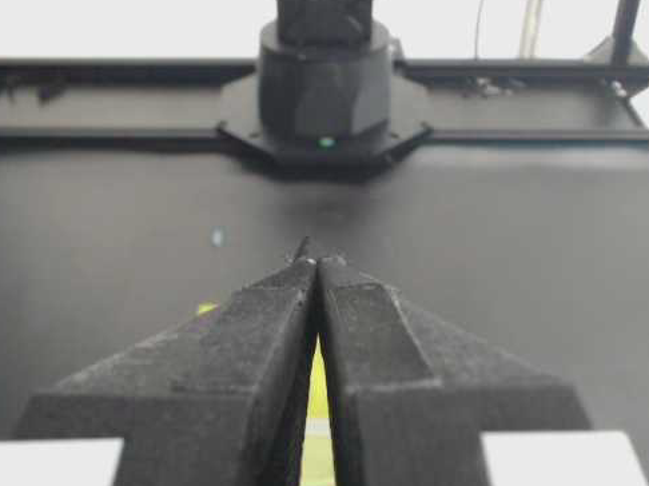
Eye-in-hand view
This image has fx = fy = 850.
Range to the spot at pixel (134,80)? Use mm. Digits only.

713

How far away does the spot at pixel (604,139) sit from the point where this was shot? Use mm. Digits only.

606

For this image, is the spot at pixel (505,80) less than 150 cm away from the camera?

yes

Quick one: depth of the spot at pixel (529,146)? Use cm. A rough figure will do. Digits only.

61

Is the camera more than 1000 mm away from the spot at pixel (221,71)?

no

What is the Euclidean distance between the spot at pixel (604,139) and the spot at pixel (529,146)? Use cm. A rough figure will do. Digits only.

5

